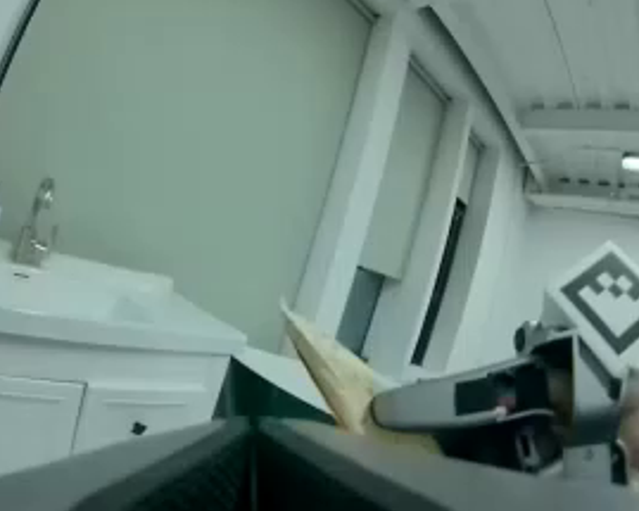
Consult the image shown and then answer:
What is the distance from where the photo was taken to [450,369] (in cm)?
326.4

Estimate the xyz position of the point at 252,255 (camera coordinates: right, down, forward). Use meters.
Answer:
(-0.307, 0.001, 1.642)

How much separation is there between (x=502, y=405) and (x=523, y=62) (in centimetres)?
317.5

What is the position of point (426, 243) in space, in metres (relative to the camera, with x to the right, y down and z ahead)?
(0.793, -0.086, 2.652)

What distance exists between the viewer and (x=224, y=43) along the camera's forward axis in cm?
133.4

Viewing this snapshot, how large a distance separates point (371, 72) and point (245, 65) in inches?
32.85

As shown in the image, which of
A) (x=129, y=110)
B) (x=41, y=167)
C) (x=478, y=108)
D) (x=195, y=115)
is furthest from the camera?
(x=478, y=108)

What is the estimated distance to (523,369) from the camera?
0.20 meters

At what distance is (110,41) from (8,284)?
2.932 ft

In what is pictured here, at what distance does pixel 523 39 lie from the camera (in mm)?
2238

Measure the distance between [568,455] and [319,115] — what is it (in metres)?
1.84

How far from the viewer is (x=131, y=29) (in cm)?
104.8

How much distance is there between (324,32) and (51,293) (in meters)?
1.78

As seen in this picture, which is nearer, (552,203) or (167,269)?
(167,269)

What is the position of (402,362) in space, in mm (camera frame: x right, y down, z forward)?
(614, 775, 2574)

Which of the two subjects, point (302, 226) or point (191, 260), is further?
point (302, 226)

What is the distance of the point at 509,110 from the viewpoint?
289.7cm

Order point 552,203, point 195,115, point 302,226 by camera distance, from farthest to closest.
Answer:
point 552,203 → point 302,226 → point 195,115

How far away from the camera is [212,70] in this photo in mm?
1318

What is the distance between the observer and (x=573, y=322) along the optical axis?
186 millimetres

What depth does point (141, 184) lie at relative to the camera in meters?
1.20

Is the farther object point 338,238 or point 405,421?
point 338,238

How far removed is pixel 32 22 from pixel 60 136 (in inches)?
15.94
